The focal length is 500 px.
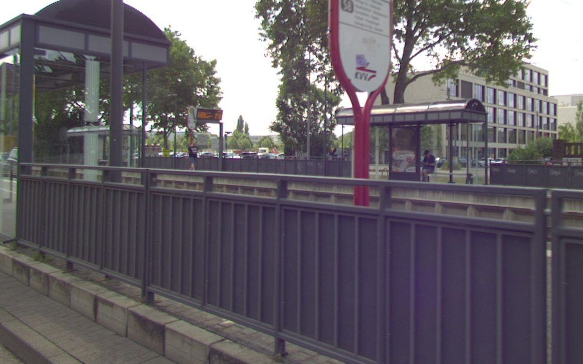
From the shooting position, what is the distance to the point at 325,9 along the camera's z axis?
2.46 meters

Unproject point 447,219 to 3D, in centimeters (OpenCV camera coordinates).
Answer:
(400, 94, 1273)

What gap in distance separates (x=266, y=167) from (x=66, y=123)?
52.9m

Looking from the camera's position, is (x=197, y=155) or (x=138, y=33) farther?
(x=197, y=155)

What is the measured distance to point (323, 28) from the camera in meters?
2.46

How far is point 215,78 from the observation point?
5198 centimetres

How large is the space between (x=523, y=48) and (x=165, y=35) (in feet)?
98.0

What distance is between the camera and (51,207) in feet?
32.0

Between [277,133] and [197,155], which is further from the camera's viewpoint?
[277,133]

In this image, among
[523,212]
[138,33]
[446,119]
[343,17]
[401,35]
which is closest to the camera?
[343,17]

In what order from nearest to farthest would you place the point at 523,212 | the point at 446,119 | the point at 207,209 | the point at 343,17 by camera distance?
the point at 343,17, the point at 207,209, the point at 523,212, the point at 446,119

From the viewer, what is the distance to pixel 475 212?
13.0m

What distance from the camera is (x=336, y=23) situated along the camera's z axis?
2.44 meters

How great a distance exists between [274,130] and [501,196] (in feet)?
135

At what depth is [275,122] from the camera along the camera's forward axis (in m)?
54.2

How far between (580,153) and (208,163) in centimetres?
2360

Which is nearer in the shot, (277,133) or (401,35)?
(401,35)

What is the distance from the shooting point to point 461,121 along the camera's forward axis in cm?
1782

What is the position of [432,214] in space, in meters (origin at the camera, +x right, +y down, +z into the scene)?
(3.97, 0.87, 13.89)

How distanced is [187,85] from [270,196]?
3008 cm

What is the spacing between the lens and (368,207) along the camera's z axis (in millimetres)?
15695

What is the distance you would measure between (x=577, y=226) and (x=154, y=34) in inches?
395

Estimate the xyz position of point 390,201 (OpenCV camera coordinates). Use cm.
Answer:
(299, 56, 1499)
